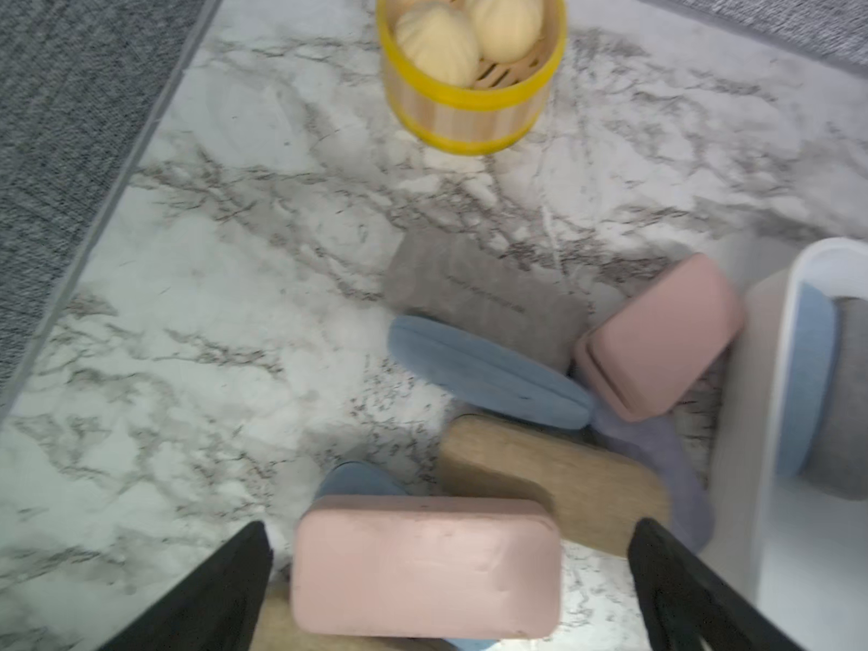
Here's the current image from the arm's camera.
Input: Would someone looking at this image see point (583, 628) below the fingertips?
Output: yes
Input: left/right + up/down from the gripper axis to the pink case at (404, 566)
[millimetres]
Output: left: 22 millimetres / down: 124 millimetres
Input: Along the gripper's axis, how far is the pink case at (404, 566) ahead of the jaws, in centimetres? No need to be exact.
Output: about 7 centimetres
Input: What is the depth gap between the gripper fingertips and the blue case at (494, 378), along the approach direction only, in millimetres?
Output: about 146 millimetres
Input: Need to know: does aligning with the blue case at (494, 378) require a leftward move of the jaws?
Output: no
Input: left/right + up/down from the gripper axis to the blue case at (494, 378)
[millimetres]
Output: right: 37 millimetres / down: 51 millimetres
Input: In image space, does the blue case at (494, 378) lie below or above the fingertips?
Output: above
